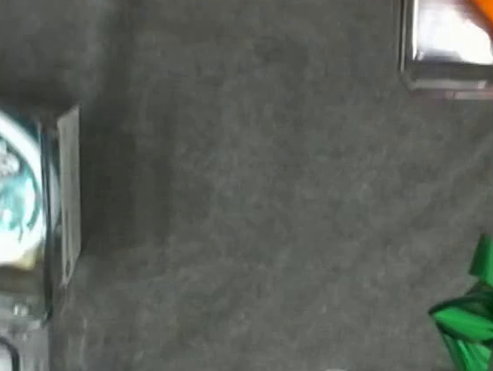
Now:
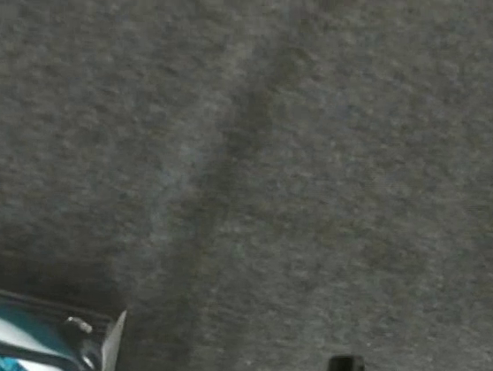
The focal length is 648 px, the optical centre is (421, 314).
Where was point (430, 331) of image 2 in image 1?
[322, 112]
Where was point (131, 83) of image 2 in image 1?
out of view
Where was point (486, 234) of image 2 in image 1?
[352, 23]
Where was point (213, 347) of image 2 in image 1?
[153, 139]
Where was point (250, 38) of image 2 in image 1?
out of view
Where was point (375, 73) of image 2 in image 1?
out of view
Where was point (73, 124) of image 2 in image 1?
out of view
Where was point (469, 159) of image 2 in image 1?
out of view
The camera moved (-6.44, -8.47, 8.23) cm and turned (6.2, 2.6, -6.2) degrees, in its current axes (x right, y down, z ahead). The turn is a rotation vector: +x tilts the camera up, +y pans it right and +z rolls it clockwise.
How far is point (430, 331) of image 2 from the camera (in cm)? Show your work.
In image 1: (322, 112)
Lens distortion: small
Without the rotation = (322, 112) rotated by (-6.2, -2.6, 6.2) degrees = (313, 175)
Disparity in y = 175 - 331 = -156 px
Pixels from centre = 175 - 314 = -139 px
Depth = (focal length * move down - pixels from centre * move ahead) / disparity = (648 * (-8.47) - (-139) * 8.23) / (-156) = (-5488.56 - (-1143.97)) / (-156) = -4344.59 / (-156) = 27.8 cm
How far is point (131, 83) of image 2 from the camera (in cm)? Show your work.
In image 1: out of view, so can't triangulate
Depth: about 23.2 cm
